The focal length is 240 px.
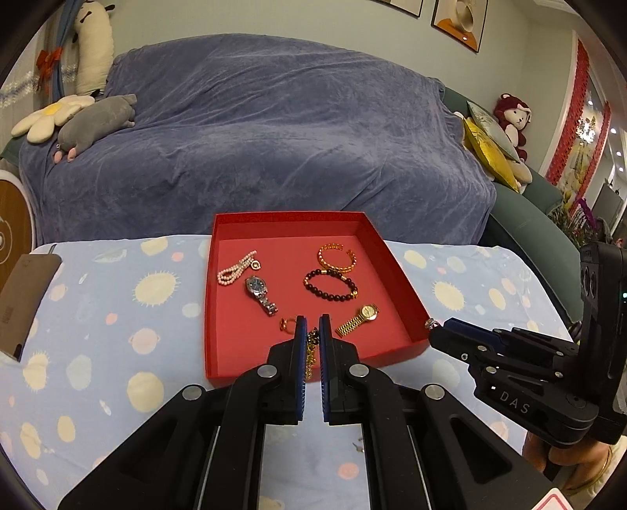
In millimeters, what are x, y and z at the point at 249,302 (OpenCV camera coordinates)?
(-81, 48, 292)

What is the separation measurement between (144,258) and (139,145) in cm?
61.4

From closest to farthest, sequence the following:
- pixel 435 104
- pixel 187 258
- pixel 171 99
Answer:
pixel 187 258 < pixel 171 99 < pixel 435 104

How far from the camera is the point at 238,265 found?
12.47 inches

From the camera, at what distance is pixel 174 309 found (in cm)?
26.0

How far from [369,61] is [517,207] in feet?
3.719

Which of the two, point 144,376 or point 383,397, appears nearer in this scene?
point 383,397

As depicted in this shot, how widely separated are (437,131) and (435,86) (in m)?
0.460

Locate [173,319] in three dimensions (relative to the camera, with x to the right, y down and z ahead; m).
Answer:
(-0.168, 0.066, 0.250)

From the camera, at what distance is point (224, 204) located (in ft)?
2.395

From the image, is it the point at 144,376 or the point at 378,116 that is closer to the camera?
the point at 144,376

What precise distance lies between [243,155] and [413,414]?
30.42 inches

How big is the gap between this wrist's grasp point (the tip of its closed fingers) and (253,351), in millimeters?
147

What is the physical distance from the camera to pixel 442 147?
1047 millimetres

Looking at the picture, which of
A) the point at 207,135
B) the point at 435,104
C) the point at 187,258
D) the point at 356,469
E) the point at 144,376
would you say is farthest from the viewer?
the point at 435,104

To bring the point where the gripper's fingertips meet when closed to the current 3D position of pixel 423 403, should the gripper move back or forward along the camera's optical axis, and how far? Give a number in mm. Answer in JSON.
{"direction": "back", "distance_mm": 70}

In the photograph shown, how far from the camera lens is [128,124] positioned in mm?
748

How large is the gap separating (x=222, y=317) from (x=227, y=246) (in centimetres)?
12.6

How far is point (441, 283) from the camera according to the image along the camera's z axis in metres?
0.384

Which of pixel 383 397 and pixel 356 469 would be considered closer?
pixel 383 397

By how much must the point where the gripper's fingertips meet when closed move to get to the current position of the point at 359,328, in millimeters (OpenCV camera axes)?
(55, 45, 161)

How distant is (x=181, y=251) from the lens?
0.332 metres

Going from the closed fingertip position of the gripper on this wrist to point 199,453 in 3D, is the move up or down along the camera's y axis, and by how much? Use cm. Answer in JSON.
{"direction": "down", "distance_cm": 1.7}

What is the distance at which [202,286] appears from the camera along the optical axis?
0.295 metres

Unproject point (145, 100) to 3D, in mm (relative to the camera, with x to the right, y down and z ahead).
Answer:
(-862, -832, 797)

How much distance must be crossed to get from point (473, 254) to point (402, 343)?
0.345 m

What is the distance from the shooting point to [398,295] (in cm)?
31.3
